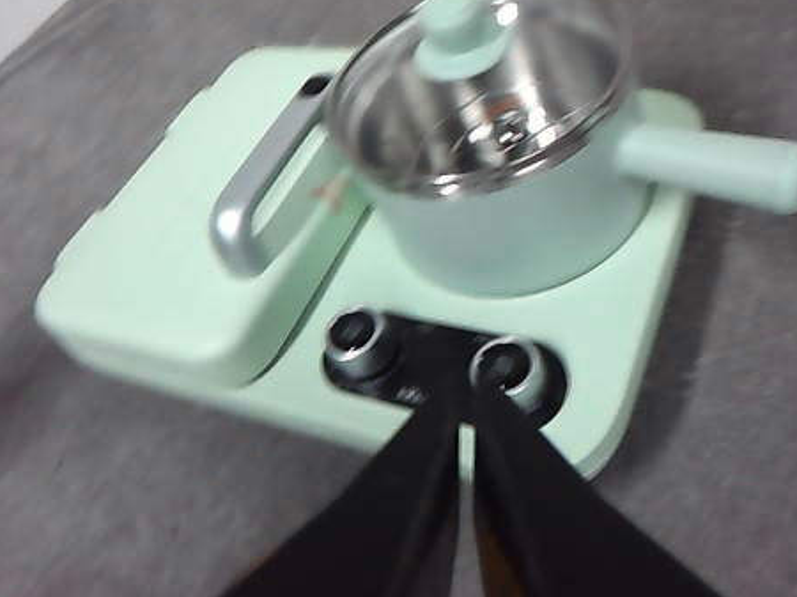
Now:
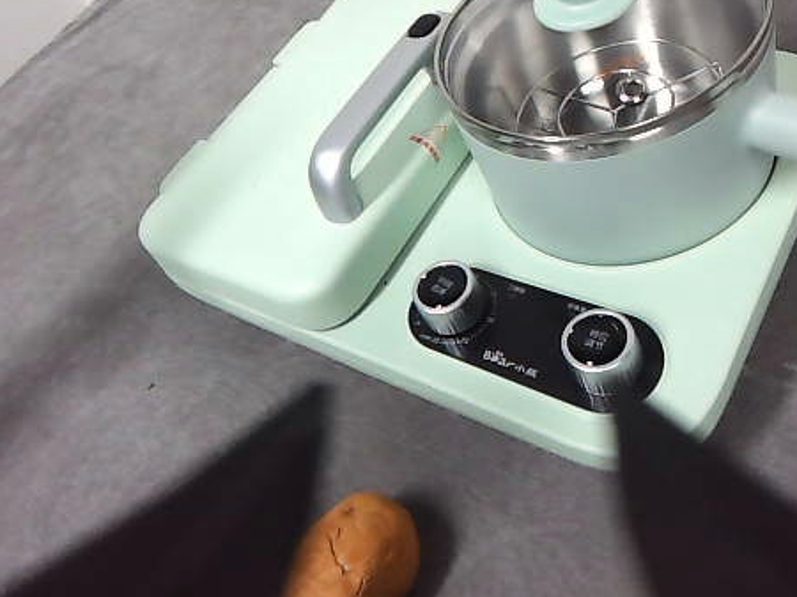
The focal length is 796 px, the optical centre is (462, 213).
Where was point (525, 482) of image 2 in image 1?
hidden
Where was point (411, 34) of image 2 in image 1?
[303, 94]
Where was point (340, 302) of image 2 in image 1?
[252, 356]
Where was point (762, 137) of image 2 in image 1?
[634, 165]
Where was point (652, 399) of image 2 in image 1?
[559, 418]
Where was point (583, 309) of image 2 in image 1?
[488, 339]
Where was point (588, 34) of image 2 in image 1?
[470, 84]
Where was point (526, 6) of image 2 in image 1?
[410, 62]
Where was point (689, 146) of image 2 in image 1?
[570, 177]
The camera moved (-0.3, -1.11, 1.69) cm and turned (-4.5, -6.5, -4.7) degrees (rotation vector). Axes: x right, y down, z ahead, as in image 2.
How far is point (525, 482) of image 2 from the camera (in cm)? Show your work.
Match in image 1: hidden, so can't triangulate
Depth by eye ≈ 39.5 cm
